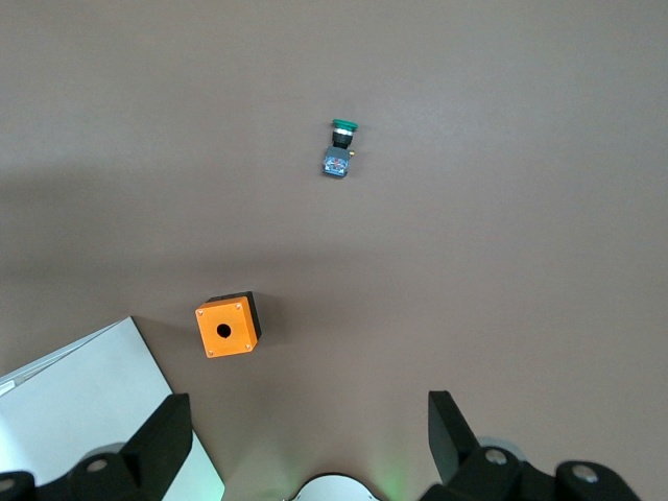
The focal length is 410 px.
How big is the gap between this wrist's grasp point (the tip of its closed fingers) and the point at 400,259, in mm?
480

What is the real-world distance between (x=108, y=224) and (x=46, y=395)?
0.282 m

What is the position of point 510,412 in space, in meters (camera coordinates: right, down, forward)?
(0.290, 0.267, 0.667)

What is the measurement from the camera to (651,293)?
0.619 metres

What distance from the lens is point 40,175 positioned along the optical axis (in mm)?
633

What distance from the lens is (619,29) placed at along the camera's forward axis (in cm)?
55.4

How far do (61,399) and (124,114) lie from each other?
1.337 ft

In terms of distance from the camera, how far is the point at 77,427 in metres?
0.474

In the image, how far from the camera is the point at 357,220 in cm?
62.2

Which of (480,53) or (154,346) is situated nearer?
(480,53)

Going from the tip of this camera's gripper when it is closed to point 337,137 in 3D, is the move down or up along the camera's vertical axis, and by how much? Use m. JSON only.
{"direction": "up", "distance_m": 0.224}

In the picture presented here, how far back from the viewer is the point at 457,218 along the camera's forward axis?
0.613 metres

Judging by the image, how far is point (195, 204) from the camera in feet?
2.065

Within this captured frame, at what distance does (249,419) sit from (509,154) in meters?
0.600

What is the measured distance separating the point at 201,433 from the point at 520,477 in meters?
0.716

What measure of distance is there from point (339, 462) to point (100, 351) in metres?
0.430

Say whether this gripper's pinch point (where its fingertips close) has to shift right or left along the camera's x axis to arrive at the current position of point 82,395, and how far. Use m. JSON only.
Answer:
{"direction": "left", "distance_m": 0.306}

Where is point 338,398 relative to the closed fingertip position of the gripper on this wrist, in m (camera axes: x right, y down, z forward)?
(0.014, 0.186, 0.514)

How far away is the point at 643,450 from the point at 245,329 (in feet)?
2.241

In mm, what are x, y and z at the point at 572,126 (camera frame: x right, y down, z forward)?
(342, -182, 581)

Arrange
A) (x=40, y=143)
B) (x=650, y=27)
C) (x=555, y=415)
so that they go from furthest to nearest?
1. (x=555, y=415)
2. (x=40, y=143)
3. (x=650, y=27)

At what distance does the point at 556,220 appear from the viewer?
606mm

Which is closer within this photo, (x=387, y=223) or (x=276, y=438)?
(x=387, y=223)

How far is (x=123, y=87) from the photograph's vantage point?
60.2 centimetres

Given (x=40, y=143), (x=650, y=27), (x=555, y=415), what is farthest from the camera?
(x=555, y=415)

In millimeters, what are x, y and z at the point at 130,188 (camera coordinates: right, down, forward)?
(-322, -100, 630)

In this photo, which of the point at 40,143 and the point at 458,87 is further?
the point at 40,143
